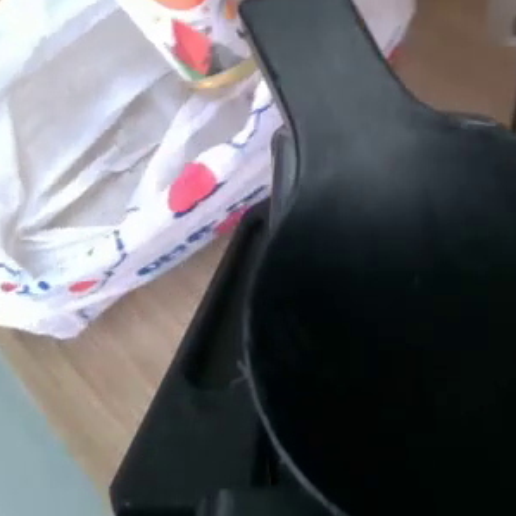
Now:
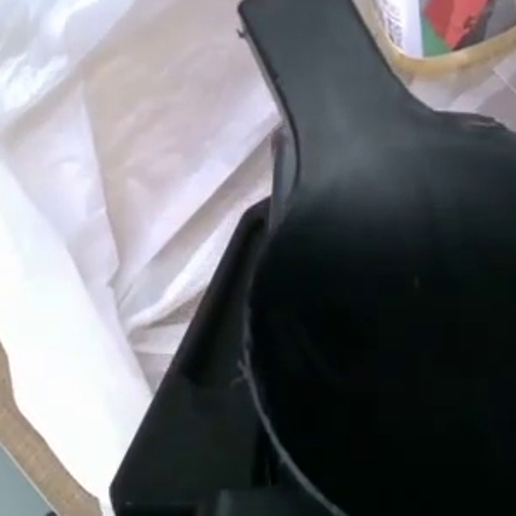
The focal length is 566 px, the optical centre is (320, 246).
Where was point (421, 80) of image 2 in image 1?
[195, 95]
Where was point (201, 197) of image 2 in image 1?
[72, 160]
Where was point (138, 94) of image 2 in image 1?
[39, 103]
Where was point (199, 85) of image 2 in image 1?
[74, 98]
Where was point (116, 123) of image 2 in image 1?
[26, 119]
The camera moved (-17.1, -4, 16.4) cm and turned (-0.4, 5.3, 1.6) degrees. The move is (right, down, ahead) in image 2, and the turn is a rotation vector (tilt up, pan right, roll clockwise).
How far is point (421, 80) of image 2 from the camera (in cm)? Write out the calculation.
Match in image 1: (195, 95)
Lens distortion: small
Corrected for the turn = (195, 95) rotated by (0.4, -5.3, -1.6) degrees = (134, 91)
Disparity in x = 134 - 421 = -287 px
Pixels from centre = 134 - 320 = -186 px
Depth = (focal length · move right - pixels from centre · move ahead) / disparity = (566 · (-17.1) - (-186) · 16.4) / (-287) = (-9678.6 - (-3050.4)) / (-287) = -6628.2 / (-287) = 23.1 cm
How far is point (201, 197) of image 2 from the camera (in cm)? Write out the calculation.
Match in image 1: (72, 160)
Lens distortion: small
Corrected for the turn = (72, 160) rotated by (0.4, -5.3, -1.6) degrees = (4, 160)
Disparity in x = 4 - 201 = -197 px
Pixels from centre = 4 - 320 = -316 px
Depth = (focal length · move right - pixels from centre · move ahead) / disparity = (566 · (-17.1) - (-316) · 16.4) / (-197) = (-9678.6 - (-5182.4)) / (-197) = -4496.2 / (-197) = 22.8 cm
